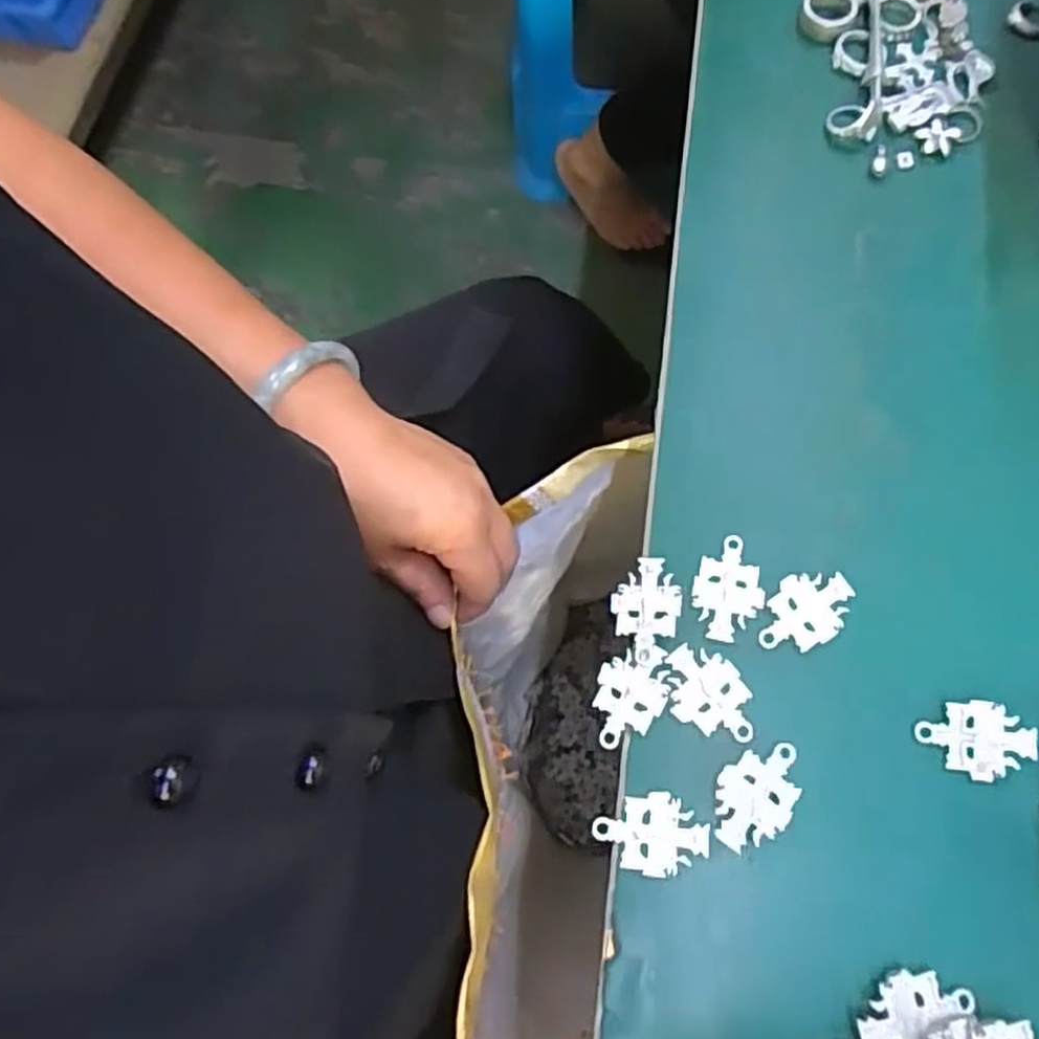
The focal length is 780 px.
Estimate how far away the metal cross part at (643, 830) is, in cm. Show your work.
Endpoints: (591, 830), (710, 830)
Actual size ≈ 4.0 cm
Size in the image = 710 - 591 = 119 px
Depth = focal length × actual size / size in the image = 780 × 4.0 / 119 = 26.2 cm
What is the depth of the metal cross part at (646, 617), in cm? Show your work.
Endpoints: (644, 556), (644, 664)
Actual size ≈ 3.9 cm
Size in the image = 664 - 556 = 108 px
Depth = focal length × actual size / size in the image = 780 × 3.9 / 108 = 28.2 cm
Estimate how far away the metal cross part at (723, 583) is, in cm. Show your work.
Endpoints: (729, 536), (729, 644)
Actual size ≈ 4.0 cm
Size in the image = 644 - 536 = 108 px
Depth = focal length × actual size / size in the image = 780 × 4.0 / 108 = 28.9 cm
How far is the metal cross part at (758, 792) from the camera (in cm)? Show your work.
Endpoints: (754, 751), (754, 847)
Actual size ≈ 3.3 cm
Size in the image = 847 - 751 = 96 px
Depth = focal length × actual size / size in the image = 780 × 3.3 / 96 = 26.8 cm
